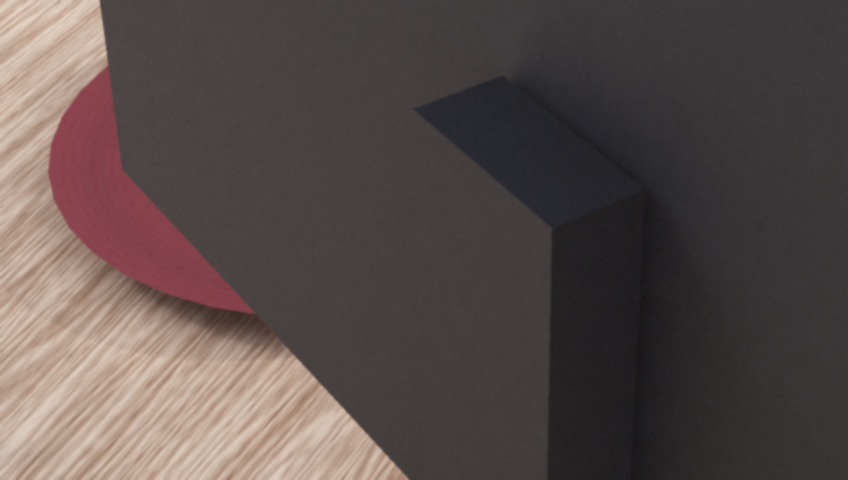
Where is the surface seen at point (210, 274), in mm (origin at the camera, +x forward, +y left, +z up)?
(873, 88, -14)

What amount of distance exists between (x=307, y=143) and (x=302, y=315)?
2.89 inches

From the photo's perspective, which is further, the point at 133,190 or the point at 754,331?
the point at 133,190

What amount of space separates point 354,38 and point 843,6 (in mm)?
204

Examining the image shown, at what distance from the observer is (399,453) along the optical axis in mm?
639

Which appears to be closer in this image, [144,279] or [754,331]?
[754,331]

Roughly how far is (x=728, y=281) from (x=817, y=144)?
0.053 meters

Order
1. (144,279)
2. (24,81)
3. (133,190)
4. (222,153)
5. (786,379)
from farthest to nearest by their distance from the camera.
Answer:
1. (24,81)
2. (133,190)
3. (144,279)
4. (222,153)
5. (786,379)

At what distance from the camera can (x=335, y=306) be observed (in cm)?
64.2

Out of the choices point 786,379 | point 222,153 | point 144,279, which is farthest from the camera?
point 144,279

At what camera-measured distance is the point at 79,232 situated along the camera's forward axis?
893 millimetres

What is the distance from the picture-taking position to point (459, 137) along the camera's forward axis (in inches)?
18.83

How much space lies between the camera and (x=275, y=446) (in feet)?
2.650

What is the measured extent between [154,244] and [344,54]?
0.335 meters

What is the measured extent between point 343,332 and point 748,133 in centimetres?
24.3

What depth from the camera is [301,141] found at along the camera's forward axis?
619 mm

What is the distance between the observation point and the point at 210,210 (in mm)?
706

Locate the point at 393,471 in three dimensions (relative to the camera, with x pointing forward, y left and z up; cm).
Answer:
(79.5, 1.1, -8.7)

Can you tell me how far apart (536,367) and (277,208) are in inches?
7.56

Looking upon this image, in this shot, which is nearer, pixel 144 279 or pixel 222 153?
pixel 222 153

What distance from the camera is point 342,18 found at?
566mm

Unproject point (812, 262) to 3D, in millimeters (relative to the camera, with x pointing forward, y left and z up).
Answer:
(420, -77, -4)

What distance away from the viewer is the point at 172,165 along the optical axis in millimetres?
723
